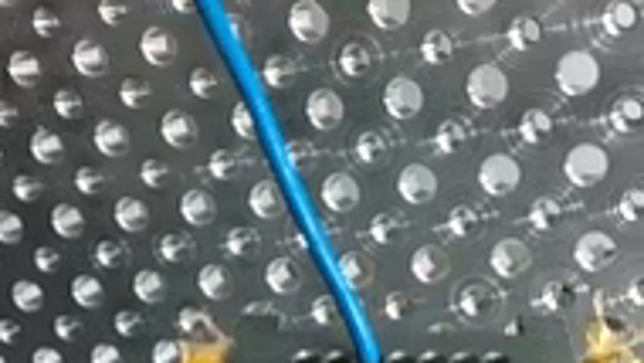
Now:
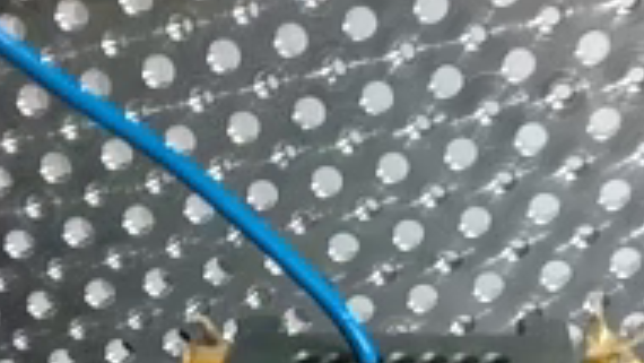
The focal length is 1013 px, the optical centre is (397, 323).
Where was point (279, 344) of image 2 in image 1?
on the gripper
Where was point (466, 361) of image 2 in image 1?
on the gripper
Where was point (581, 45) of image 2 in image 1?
out of view
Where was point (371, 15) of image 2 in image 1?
out of view
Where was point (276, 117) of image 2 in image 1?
out of view
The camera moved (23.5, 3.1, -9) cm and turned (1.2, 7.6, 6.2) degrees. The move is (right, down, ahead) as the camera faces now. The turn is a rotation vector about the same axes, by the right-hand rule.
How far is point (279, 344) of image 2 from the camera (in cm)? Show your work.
Same point in image 1: it moves with the camera, so can't triangulate
Depth ≈ 12.9 cm
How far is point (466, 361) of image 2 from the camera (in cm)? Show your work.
Same point in image 1: it moves with the camera, so can't triangulate
Depth ≈ 12.5 cm
